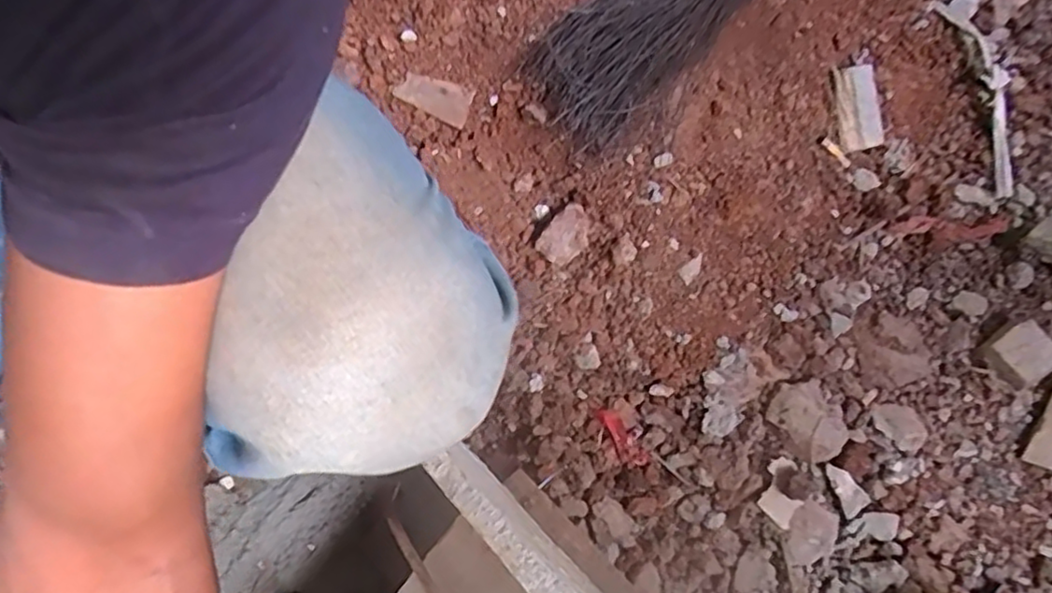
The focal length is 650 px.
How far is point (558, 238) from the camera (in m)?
0.616
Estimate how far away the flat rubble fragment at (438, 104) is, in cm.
63.5
